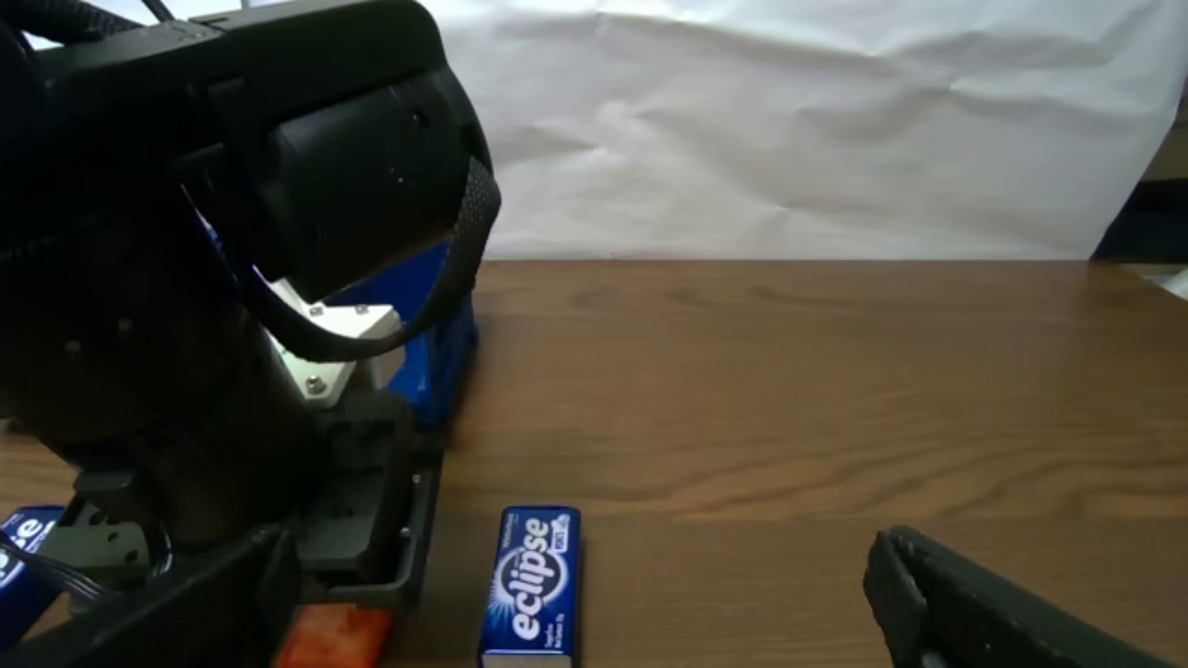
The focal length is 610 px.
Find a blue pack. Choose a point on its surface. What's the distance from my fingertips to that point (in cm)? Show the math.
Where the fingertips would meet: pixel (592, 526), depth: about 9.9 cm
Blue pack: pixel (529, 624), depth: about 24.3 cm
Forward = object depth - fingertip depth = 24.3 - 9.9 = 14.4 cm
Right of the fingertips: about -2.5 cm
Down from the fingertips: about 8.4 cm
Total distance = sqrt(forward^2 + right^2 + down^2) = sqrt(14.4^2 + (-2.5)^2 + 8.4^2) = 16.9 cm
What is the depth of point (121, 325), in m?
0.128
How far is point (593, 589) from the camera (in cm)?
28.6
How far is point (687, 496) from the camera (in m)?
0.337
